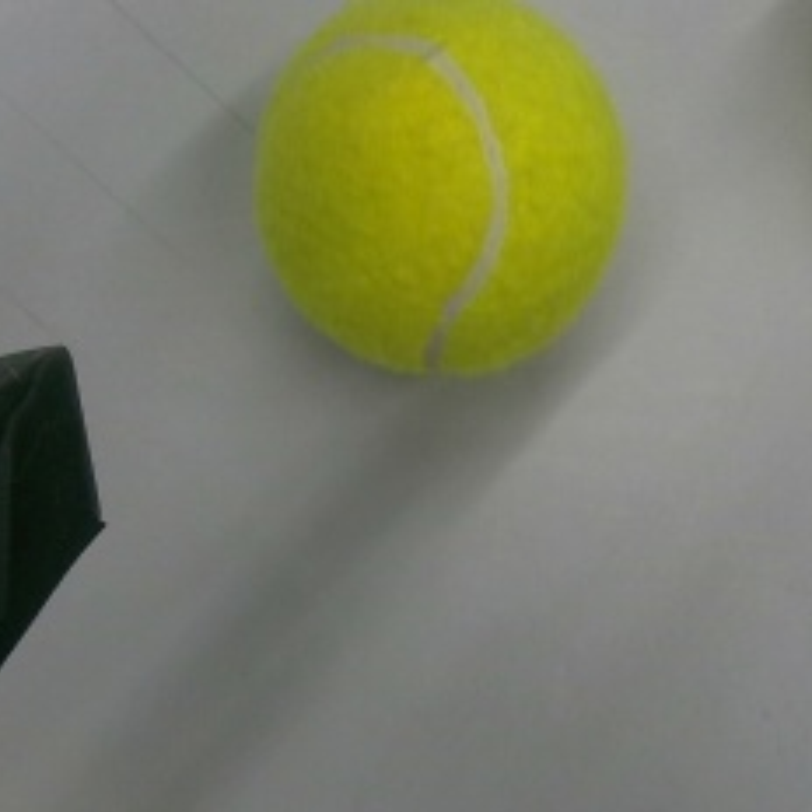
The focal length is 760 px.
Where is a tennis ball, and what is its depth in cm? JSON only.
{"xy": [442, 173], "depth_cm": 11.0}
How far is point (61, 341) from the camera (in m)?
0.16
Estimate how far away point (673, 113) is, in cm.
18.4
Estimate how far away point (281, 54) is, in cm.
16.9
